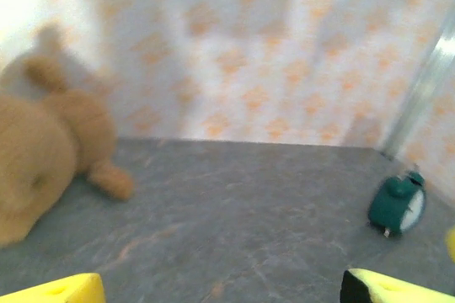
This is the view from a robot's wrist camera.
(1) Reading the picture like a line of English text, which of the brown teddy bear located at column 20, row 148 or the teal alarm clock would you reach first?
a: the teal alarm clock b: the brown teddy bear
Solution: b: the brown teddy bear
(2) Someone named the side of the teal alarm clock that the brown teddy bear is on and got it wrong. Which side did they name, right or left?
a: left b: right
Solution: b: right
